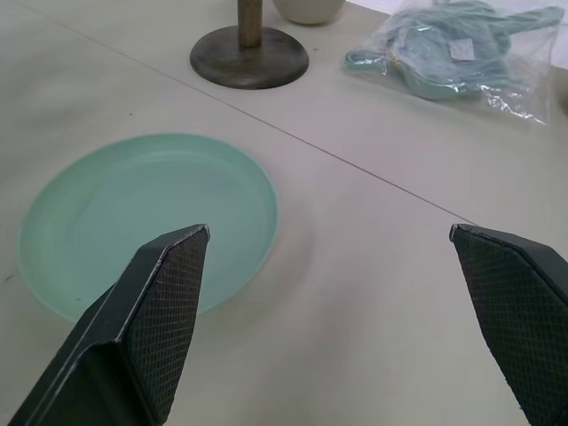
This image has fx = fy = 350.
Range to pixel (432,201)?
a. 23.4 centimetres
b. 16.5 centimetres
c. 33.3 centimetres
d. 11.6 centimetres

c

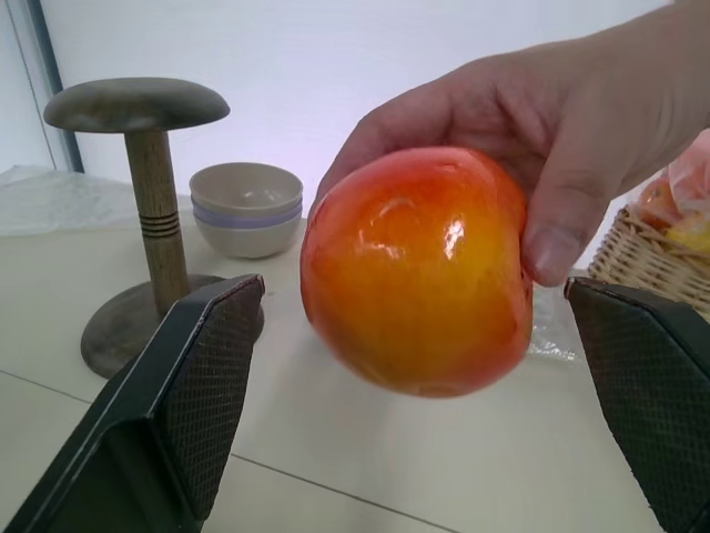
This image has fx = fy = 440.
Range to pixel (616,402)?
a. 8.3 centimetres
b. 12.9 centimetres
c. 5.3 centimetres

a

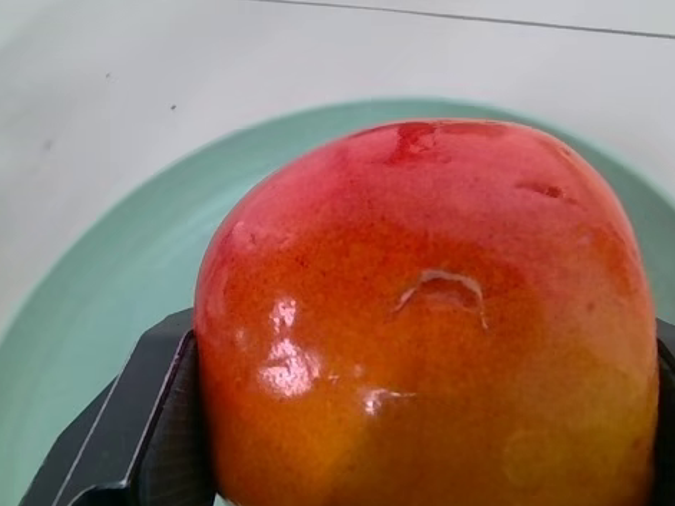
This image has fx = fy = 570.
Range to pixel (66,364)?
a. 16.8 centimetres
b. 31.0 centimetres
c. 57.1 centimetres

a

